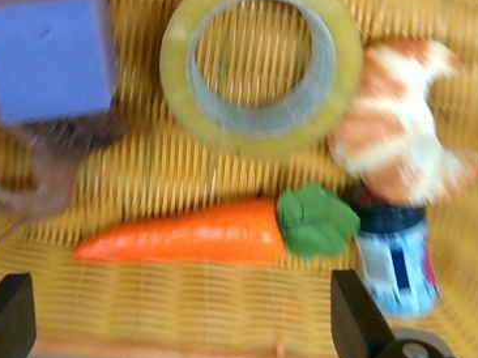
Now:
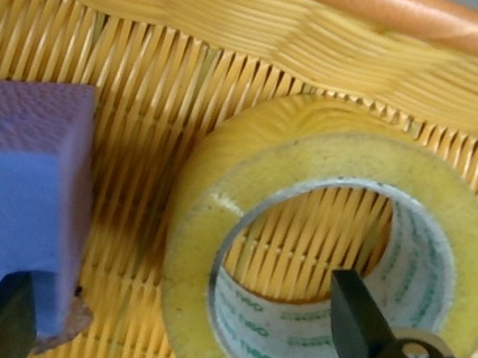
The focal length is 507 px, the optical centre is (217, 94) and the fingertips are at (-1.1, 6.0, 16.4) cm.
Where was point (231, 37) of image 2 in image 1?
out of view
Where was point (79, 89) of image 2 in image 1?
out of view
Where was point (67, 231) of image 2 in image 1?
[102, 49]
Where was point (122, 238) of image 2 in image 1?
[140, 79]
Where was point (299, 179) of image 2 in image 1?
out of view
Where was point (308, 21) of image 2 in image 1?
out of view
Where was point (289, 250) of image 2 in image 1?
[249, 70]
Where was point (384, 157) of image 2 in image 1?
out of view
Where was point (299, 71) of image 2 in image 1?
out of view
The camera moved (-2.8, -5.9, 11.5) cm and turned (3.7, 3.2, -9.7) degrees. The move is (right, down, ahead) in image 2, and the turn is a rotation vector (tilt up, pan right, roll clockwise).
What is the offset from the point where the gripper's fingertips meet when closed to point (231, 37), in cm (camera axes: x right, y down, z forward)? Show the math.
Match in image 1: out of view, so can't triangulate
Estimated depth ≈ 17.6 cm
Right of the camera = (x − centre x) × depth / focal length = (231 − 217) × 17.6 / 507 = 0.5 cm
Down from the camera = (y − centre y) × depth / focal length = (37 − 94) × 17.6 / 507 = -2.0 cm
Offset = (right, down, depth) − fingertips = (0.5, -2.0, 17.6) − (-1.1, 6.0, 16.4) = (1.6, -8.0, 1.2) cm
Would closing now pinch that exact spot? no
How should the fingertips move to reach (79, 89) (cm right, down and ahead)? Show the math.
Match in image 1: out of view, so can't triangulate
Estimated depth ≈ 18.3 cm
Right of the camera = (x − centre x) × depth / focal length = (79 − 217) × 18.3 / 507 = -5.0 cm
Down from the camera = (y − centre y) × depth / focal length = (89 − 94) × 18.3 / 507 = -0.2 cm
Offset = (right, down, depth) − fingertips = (-5.0, -0.2, 18.3) − (-1.1, 6.0, 16.4) = (-3.9, -6.2, 1.9) cm
Would closing now pinch that exact spot? no
